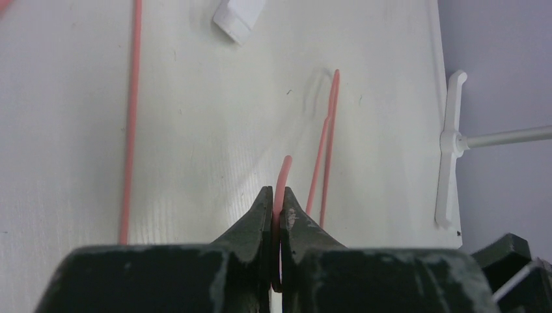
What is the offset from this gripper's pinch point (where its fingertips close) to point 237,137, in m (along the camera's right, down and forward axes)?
(-0.037, -0.036, 0.102)

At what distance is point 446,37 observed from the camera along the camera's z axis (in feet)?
2.176

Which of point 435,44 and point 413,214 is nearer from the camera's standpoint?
point 413,214

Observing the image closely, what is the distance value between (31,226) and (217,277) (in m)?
0.183

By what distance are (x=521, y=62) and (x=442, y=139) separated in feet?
0.730

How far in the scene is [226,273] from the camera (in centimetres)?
3.2

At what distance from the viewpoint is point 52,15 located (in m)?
0.169

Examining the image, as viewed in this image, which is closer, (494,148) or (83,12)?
(83,12)

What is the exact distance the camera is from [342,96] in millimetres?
361

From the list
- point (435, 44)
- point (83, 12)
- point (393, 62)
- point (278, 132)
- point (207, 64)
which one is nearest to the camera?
point (83, 12)

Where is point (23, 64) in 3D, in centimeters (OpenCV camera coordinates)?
(-14.6, -5.3, 15.9)

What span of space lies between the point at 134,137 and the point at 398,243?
1.309 ft

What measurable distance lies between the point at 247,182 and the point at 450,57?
64.6cm

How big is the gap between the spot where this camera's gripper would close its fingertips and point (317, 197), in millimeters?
174

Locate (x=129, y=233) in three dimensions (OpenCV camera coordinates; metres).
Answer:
(-0.102, 0.051, 0.188)

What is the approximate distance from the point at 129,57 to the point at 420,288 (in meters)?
0.222

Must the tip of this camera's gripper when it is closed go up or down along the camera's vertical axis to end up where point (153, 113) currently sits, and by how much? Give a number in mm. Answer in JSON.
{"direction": "up", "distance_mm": 50}

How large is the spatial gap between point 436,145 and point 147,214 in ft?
1.816

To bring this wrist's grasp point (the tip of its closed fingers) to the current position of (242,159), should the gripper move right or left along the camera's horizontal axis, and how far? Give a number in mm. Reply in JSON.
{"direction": "left", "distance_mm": 32}

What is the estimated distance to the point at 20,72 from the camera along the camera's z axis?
0.158m

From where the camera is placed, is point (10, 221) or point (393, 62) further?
point (393, 62)

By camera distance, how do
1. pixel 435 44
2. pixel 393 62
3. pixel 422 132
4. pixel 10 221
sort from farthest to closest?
pixel 435 44
pixel 422 132
pixel 393 62
pixel 10 221

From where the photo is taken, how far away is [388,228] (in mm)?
416

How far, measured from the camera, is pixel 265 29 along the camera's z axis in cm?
28.3

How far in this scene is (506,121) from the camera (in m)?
0.593

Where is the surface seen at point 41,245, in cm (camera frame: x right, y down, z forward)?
(-13.6, 5.0, 15.8)

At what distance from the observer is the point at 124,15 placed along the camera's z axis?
0.196 metres
